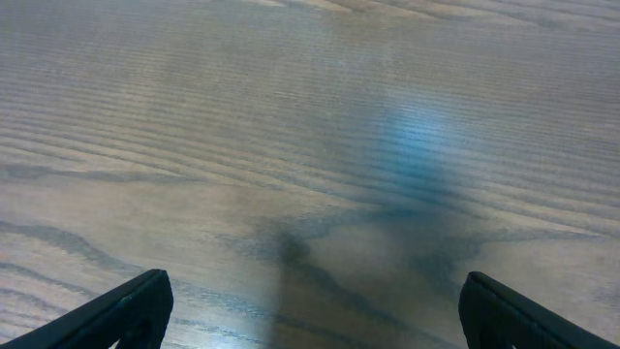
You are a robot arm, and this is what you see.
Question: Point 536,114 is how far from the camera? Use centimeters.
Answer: 22.7

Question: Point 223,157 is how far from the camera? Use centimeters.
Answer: 22.4

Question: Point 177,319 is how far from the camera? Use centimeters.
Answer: 18.0

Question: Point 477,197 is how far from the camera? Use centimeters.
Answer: 20.2

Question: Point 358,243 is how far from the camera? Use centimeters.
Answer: 19.4

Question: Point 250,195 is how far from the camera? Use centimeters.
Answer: 21.1

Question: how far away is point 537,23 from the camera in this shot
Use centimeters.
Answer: 26.5

